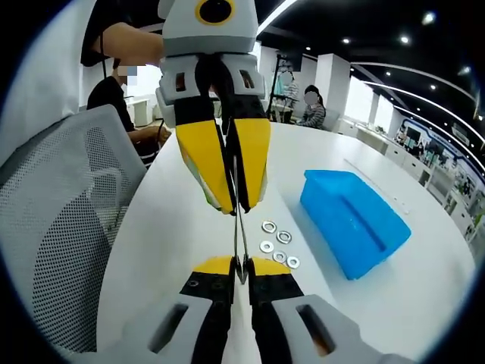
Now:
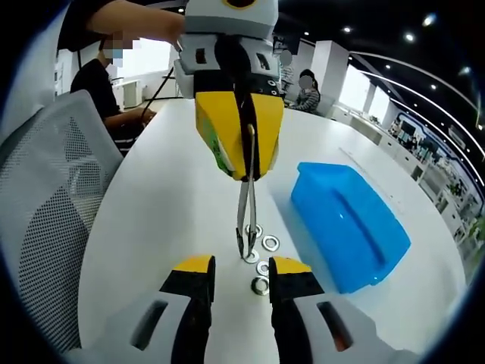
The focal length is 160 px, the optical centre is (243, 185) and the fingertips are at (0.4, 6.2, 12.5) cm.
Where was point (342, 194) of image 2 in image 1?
[345, 197]
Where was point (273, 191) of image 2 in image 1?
[283, 193]
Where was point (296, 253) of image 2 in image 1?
[306, 245]
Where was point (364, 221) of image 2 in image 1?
[367, 219]
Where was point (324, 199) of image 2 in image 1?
[330, 201]
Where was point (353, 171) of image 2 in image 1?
[355, 176]
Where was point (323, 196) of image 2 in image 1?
[328, 199]
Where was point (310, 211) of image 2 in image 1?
[317, 210]
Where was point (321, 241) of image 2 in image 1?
[329, 235]
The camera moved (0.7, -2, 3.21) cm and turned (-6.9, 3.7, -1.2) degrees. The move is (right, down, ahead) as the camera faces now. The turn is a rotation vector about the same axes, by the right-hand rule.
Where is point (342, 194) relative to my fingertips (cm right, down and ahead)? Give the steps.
Match in image 1: (345, 197)
Lens distortion: too large to triangulate
Depth by eye ~ 23.7 cm
Right of the camera ~ 17.0 cm
Down from the camera ~ 1.6 cm
From the fingertips = (right, down, depth) - fingertips = (17.0, 1.6, 23.7) - (0.4, 6.2, 12.5) = (16.6, -4.6, 11.2) cm
Between the fingers? no
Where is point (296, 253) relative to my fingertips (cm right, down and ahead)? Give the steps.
Match in image 1: (306, 245)
Lens distortion: large, but it mostly cancels out here
With the camera's turn undone = (306, 245) rotated by (6.9, -3.7, 1.2) degrees = (291, 224)
Disparity in y = 224 - 253 = -29 px
Pixels from centre = 224 - 185 = 39 px
Depth = (focal length * move down - pixels from centre * move ahead) / disparity = (160 * (-2) - 39 * 3.21) / (-29) = (-320 - 125.19) / (-29) = -445.19 / (-29) = 15.4 cm
Right of the camera ~ 5.7 cm
Down from the camera ~ 7.3 cm
From the fingertips = (right, down, depth) - fingertips = (5.7, 7.3, 15.4) - (0.4, 6.2, 12.5) = (5.3, 1.1, 2.9) cm
Between the fingers? no
